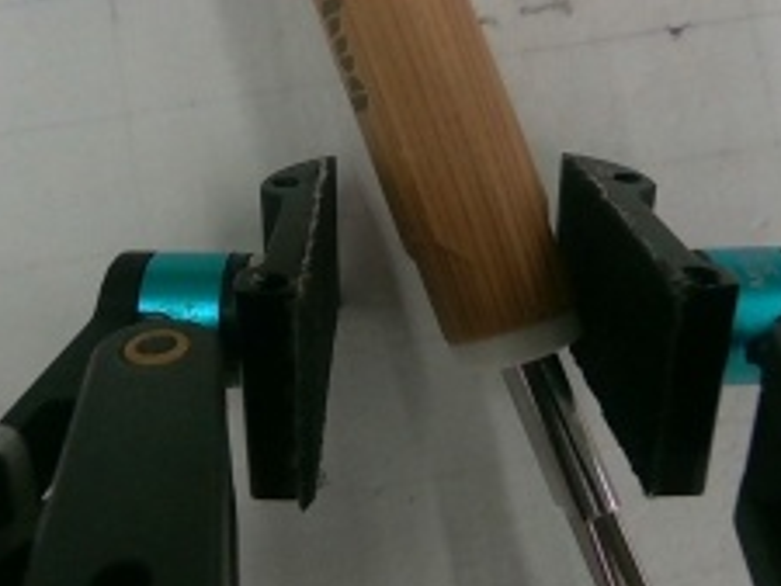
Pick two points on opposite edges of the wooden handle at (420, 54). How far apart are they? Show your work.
Real size ≈ 1.7 cm
Opposite edges: (346, 82), (480, 32)
Size in the image = √((480 − 346)² + (82 − 32)²) = 143 px
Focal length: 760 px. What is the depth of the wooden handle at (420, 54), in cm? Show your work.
Depth = focal length × real size / size in the image = 760 × 1.7 / 143 = 9.0 cm
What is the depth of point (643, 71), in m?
0.111
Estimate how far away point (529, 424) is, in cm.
8.4
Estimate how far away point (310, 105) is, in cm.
11.0
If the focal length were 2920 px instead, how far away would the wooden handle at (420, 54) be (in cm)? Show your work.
Depth = focal length × real size / size in the image = 2920 × 1.7 / 143 = 34.7 cm
